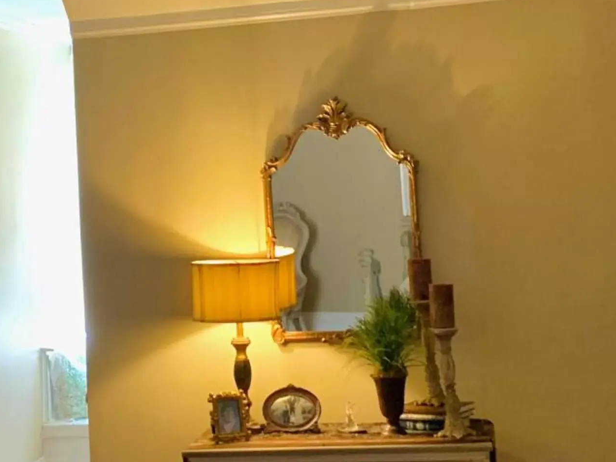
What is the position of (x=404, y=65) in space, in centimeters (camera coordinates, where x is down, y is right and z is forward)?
(-59, 34, 424)

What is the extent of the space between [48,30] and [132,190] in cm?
262

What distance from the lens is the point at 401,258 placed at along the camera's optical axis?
4.24 metres

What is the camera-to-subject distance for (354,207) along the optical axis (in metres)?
4.26

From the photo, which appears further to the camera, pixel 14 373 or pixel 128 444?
pixel 14 373

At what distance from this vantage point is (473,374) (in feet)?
13.9

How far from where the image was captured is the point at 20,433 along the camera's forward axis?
20.9 feet

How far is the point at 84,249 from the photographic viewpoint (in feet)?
14.5

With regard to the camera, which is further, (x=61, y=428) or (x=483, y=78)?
(x=61, y=428)

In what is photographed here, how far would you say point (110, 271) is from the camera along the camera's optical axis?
4.39 m

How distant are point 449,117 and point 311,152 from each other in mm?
502

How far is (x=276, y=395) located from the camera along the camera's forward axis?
4.15m

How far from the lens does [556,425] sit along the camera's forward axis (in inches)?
166

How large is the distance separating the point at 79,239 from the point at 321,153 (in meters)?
1.72

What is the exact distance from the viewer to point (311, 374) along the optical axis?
432 centimetres

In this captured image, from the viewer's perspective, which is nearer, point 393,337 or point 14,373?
point 393,337

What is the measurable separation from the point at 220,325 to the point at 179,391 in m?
0.30

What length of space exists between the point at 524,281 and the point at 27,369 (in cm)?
330

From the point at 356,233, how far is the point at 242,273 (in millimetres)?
490

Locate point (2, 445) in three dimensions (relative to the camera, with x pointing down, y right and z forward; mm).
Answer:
(1128, -1606, 6113)

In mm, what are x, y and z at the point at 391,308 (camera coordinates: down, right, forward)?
(264, 283, 4144)
